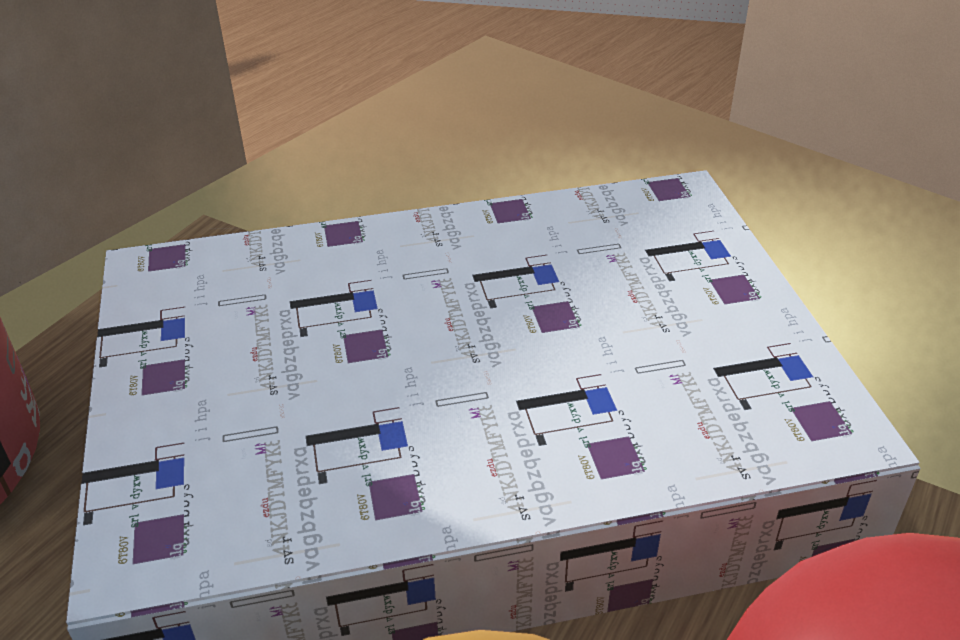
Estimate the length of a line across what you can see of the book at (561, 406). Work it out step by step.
Real span: about 19.2 cm
Edges: (83, 471), (850, 368)
Span in pixels = sqrt((850 - 83)^2 + (471 - 368)^2) = 774 px
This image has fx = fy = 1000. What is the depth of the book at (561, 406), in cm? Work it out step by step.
Depth = focal length * real span / span in pixels = 1000 * 19.2 / 774 = 24.8 cm
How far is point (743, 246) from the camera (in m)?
0.299
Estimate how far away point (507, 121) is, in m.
0.428
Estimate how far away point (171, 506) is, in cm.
22.7
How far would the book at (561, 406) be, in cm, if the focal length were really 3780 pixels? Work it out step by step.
Depth = focal length * real span / span in pixels = 3780 * 19.2 / 774 = 93.8 cm
